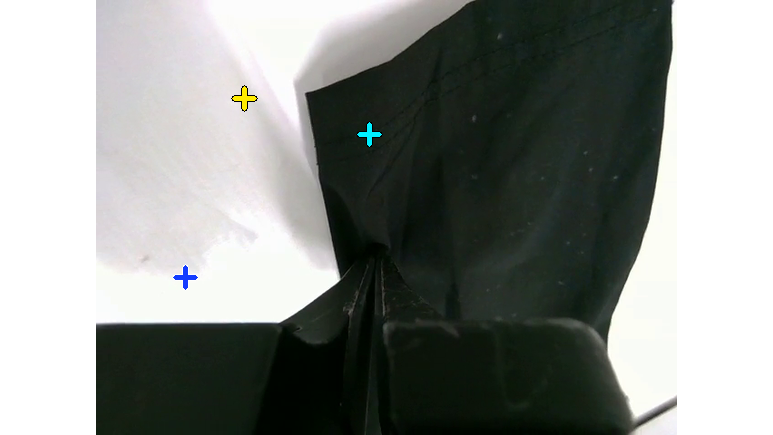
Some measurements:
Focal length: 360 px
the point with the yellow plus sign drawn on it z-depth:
11 cm.
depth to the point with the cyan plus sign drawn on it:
13 cm.
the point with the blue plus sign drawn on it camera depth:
14 cm.
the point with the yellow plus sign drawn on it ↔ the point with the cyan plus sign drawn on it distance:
4 cm.
